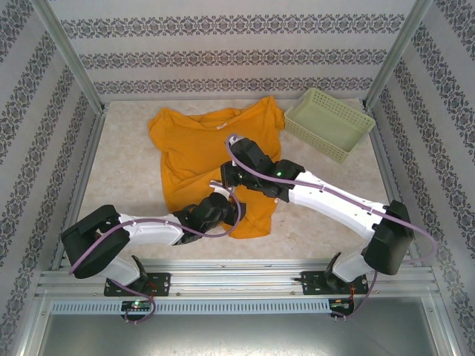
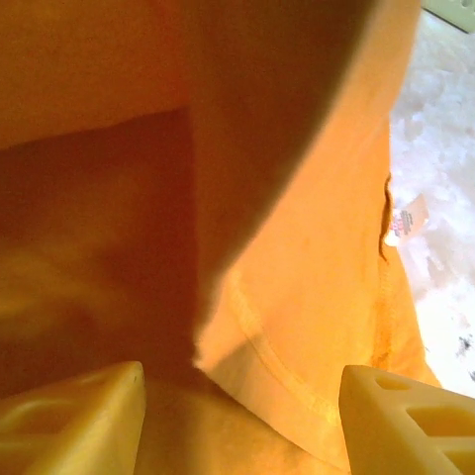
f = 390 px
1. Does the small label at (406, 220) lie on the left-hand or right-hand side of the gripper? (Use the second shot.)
The small label at (406, 220)? right.
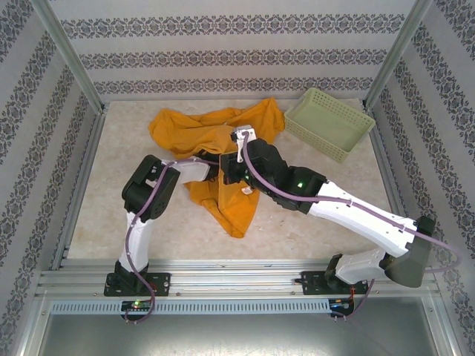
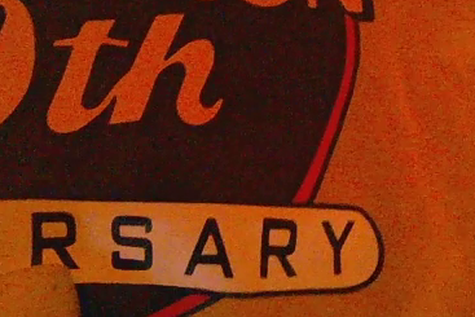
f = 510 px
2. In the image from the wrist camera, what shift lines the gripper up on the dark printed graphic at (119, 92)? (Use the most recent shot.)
Approximately 3.5 cm to the left and 2.7 cm up.
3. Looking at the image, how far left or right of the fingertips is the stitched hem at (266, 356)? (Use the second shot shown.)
Something like 1.0 cm to the right.
